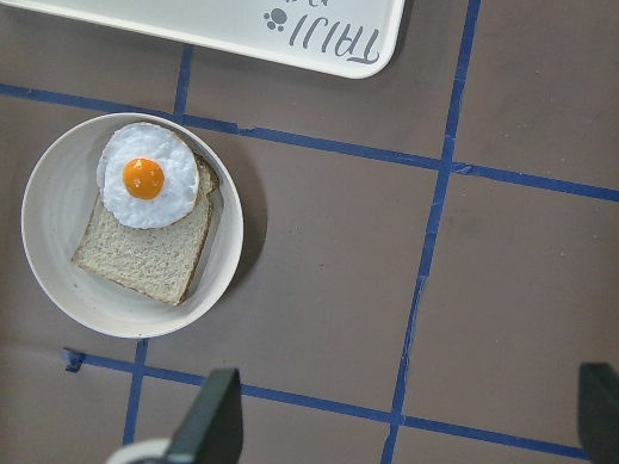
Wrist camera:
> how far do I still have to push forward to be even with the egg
31.5 centimetres more.
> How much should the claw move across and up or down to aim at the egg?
Go 20.0 centimetres left and 3.9 centimetres up.
